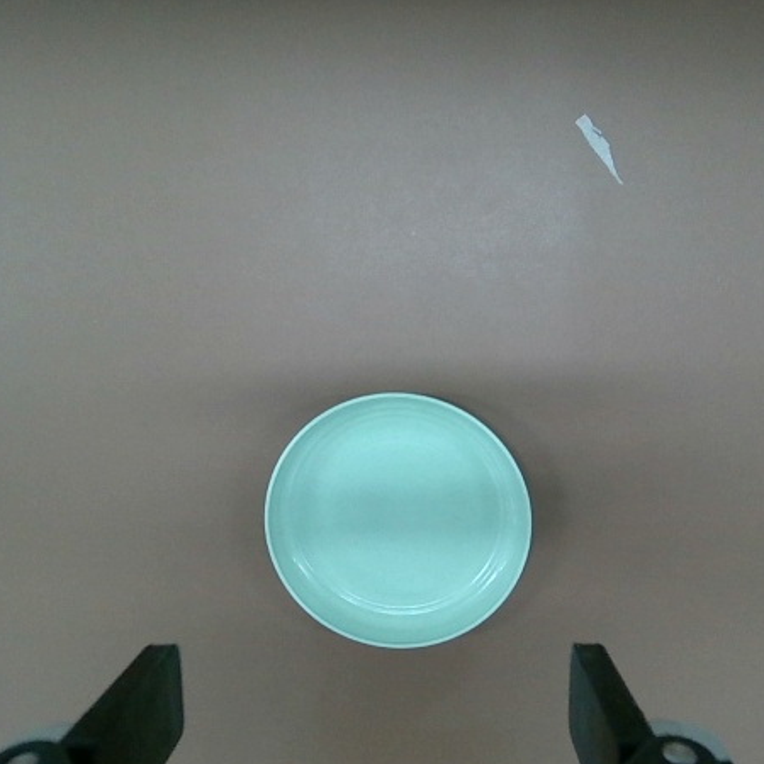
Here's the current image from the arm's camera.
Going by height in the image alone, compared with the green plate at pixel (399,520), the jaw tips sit lower.
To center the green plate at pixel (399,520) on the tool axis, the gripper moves 6 millimeters to the left and 54 millimeters down.
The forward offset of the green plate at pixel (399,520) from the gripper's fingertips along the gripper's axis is 345 millimeters.
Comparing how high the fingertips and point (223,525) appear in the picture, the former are lower.
